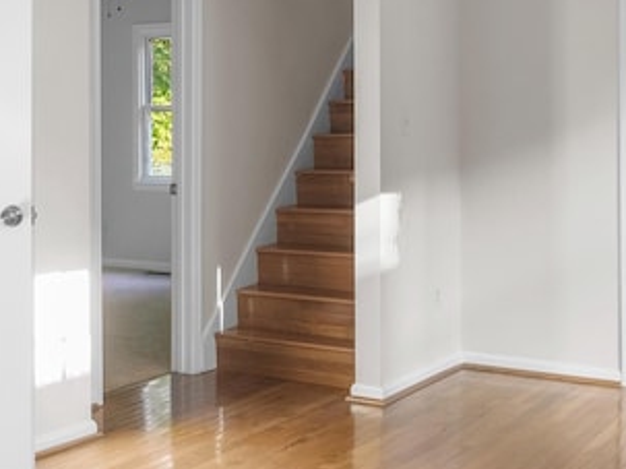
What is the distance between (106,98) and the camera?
9942mm

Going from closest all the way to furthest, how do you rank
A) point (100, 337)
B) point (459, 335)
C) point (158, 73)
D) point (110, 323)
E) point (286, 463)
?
point (286, 463) < point (100, 337) < point (459, 335) < point (110, 323) < point (158, 73)

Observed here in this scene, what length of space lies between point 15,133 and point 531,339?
124 inches

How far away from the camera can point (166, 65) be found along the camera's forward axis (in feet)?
32.2

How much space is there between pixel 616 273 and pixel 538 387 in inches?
26.1

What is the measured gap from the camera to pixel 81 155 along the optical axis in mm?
4153

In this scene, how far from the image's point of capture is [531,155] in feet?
18.0

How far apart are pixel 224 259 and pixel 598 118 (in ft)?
6.48

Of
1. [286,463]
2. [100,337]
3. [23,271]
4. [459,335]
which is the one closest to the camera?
[23,271]

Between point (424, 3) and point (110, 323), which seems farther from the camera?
point (110, 323)

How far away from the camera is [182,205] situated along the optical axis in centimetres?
534

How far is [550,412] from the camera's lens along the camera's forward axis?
15.8ft

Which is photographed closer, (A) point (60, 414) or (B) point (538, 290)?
(A) point (60, 414)

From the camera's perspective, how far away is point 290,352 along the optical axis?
5.34 m

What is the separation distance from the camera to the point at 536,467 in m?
4.02

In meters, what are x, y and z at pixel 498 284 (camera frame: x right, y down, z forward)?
(0.95, 0.25, 5.63)

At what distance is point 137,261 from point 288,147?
4183 millimetres

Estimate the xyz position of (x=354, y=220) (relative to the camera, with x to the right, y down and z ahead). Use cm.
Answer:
(21, -8, 551)

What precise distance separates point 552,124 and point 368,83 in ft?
3.62

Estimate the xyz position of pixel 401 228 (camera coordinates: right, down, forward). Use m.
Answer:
(0.41, -0.03, 5.10)

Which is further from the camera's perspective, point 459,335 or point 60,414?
point 459,335

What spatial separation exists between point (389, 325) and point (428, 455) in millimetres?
956

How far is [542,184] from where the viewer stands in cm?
546
